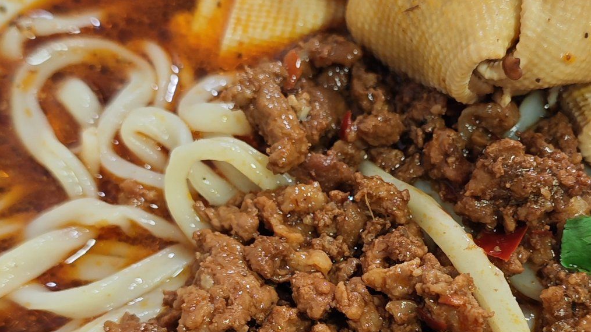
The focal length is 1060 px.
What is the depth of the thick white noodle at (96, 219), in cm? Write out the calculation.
Edge pixels: (26, 226), (181, 231)
True size: about 3.0 cm
Size in the image = sqrt((181 - 26)^2 + (231 - 226)^2) = 155 px
Distance = focal length * true size / size in the image = 1060 * 3.0 / 155 = 20.5 cm
